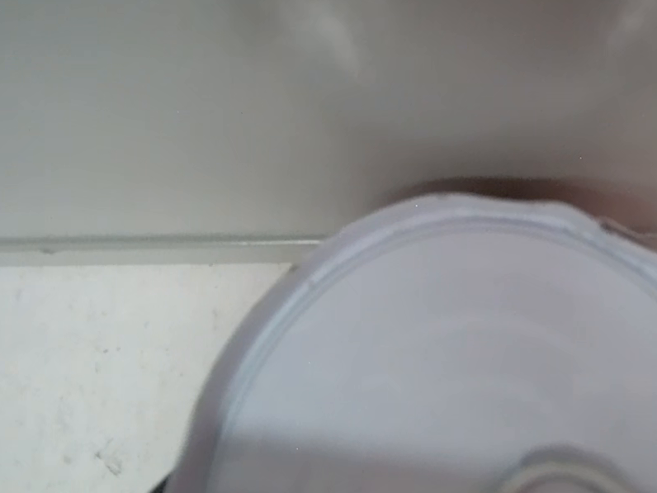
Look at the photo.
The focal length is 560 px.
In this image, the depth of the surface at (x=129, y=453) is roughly 0.150 m.
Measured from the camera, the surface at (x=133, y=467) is 0.149 m away.
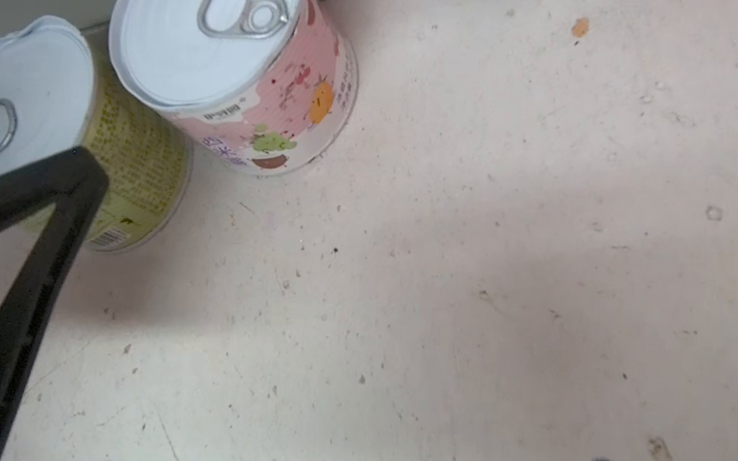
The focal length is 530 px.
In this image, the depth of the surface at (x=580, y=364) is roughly 0.174 m.
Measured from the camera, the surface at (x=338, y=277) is 0.203 m away.
